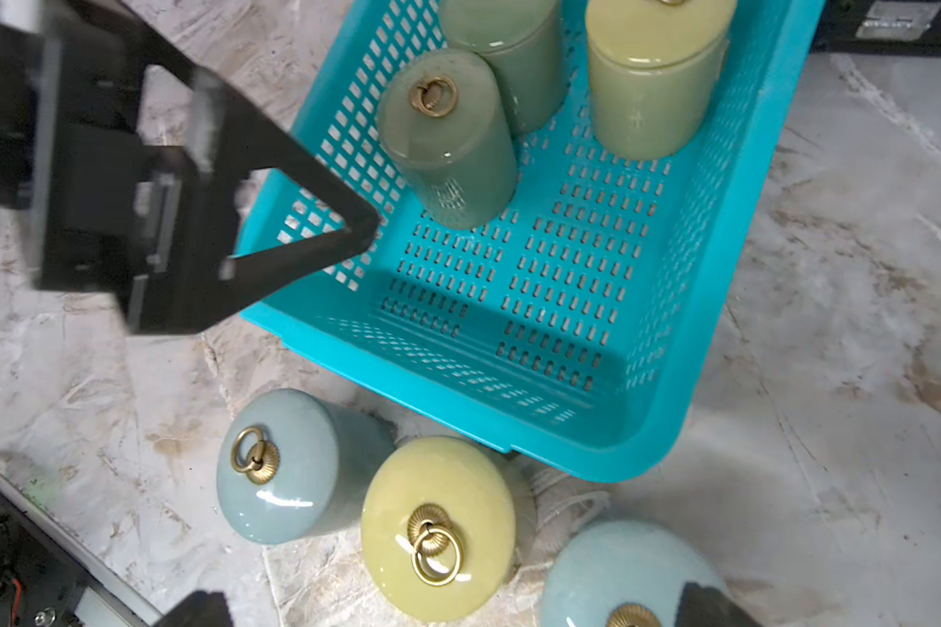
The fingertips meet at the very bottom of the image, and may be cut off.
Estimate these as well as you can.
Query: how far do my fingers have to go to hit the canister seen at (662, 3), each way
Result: right by 0.108 m / up by 0.125 m / forward by 0.242 m
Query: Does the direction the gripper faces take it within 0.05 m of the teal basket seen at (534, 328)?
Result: no
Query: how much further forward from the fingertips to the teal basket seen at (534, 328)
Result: 0.236 m
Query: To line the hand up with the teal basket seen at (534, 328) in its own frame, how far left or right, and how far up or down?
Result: right by 0.052 m / down by 0.052 m
